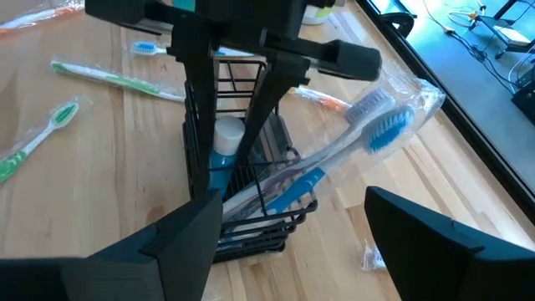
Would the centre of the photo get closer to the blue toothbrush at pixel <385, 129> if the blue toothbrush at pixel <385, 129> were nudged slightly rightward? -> no
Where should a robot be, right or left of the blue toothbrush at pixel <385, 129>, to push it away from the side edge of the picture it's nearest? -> right
